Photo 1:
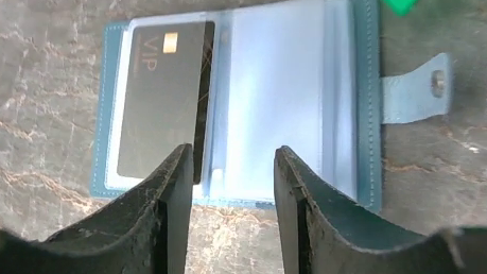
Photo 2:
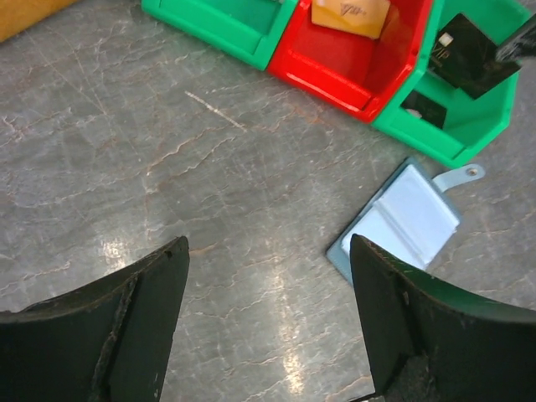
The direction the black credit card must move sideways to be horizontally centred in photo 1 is right.
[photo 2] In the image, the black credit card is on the right.
